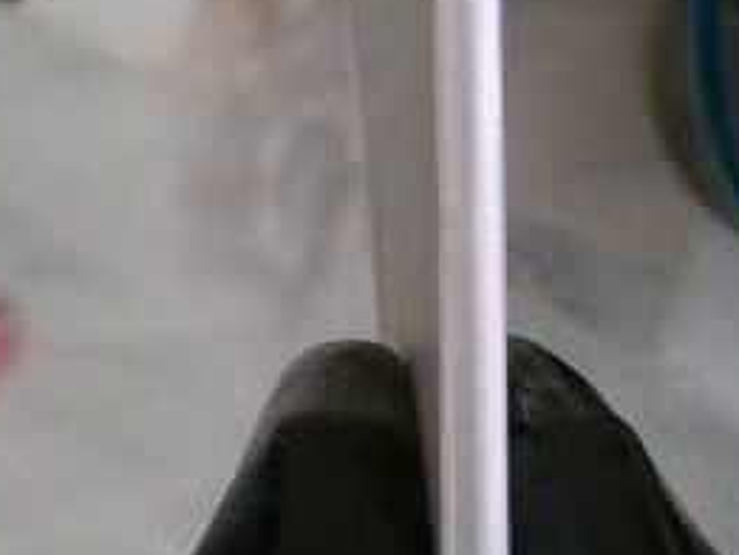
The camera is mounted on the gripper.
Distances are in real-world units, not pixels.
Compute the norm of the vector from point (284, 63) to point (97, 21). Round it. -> 12 cm.
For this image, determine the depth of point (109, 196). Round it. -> 69 cm.
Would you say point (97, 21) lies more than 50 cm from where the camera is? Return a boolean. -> True
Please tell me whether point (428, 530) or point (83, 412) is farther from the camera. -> Point (83, 412).
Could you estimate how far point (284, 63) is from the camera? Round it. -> 69 cm.
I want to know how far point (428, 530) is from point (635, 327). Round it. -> 61 cm.
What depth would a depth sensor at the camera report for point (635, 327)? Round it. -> 66 cm.
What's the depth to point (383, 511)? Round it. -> 6 cm.
